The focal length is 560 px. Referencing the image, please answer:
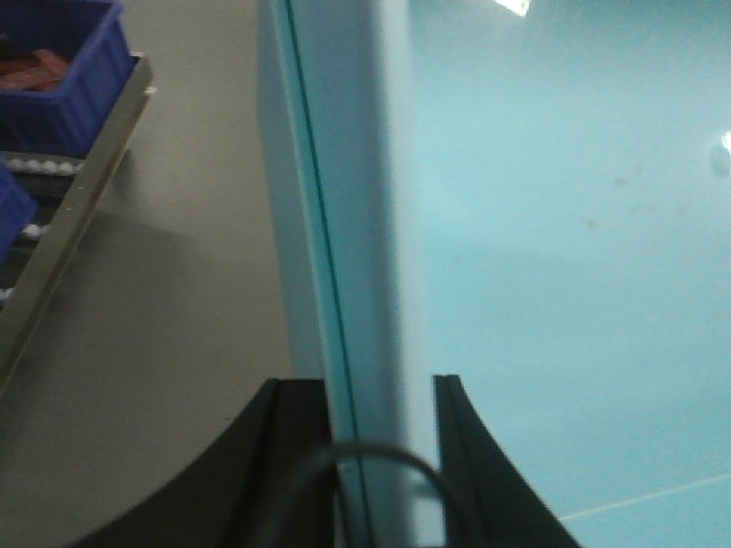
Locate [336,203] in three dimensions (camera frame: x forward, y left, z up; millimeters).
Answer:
(90, 2, 7)

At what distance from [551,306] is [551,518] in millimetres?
147

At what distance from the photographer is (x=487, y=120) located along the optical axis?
19.8 centimetres

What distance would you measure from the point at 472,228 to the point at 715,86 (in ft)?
0.365

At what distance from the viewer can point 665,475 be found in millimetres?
214

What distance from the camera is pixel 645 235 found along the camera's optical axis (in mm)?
212

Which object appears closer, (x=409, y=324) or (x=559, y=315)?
(x=409, y=324)

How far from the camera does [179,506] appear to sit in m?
0.071

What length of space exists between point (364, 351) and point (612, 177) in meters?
0.163

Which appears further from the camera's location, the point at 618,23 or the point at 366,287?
the point at 618,23

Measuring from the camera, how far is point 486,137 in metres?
0.199

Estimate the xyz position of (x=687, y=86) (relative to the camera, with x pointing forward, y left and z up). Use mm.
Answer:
(215, -128, 62)

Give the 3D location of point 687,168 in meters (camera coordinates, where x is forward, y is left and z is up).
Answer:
(0.214, -0.127, 0.030)

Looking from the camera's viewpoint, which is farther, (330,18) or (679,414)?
(679,414)

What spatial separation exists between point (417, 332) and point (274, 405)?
3.5cm

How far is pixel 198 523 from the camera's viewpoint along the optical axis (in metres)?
0.068

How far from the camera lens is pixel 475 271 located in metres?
0.206

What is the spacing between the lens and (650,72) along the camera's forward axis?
0.210 metres

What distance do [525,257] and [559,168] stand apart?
0.114 feet

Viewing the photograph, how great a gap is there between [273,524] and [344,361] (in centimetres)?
2.5

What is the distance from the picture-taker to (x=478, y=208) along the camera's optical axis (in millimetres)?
205
